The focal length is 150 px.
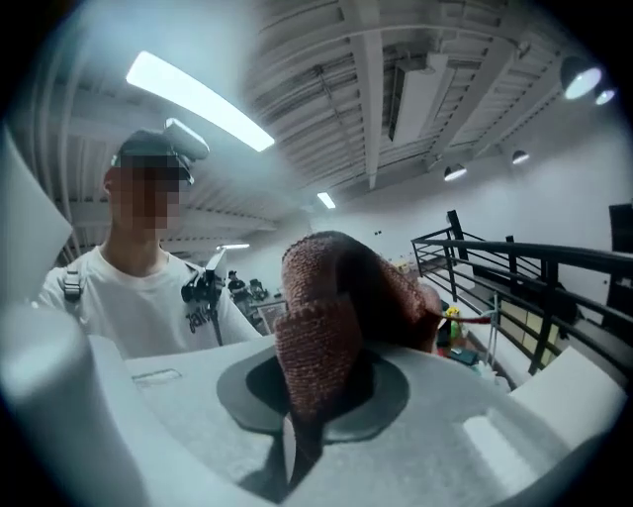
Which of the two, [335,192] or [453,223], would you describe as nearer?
[453,223]

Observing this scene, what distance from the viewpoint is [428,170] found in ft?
11.26

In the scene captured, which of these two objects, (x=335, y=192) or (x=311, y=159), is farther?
(x=335, y=192)

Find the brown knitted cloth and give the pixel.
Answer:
(330, 317)

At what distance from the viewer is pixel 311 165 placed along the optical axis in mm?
2652

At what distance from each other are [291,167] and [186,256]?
454.6 cm

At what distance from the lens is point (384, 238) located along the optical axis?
4.21 m

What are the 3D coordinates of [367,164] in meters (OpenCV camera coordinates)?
(1.097, -2.028, 2.973)

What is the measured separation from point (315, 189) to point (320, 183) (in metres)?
0.30

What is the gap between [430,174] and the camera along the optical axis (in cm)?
344.7

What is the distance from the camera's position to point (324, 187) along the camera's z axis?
3836mm

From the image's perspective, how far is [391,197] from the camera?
3.96 meters

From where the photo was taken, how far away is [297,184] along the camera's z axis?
3248 millimetres

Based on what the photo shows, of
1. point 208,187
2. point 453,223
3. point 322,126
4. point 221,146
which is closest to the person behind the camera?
point 221,146

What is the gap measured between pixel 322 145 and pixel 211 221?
2826 millimetres

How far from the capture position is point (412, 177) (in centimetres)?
365.1

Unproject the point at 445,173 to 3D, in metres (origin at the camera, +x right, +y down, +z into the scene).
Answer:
(2.710, -1.742, 2.387)

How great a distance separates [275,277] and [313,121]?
493.7cm
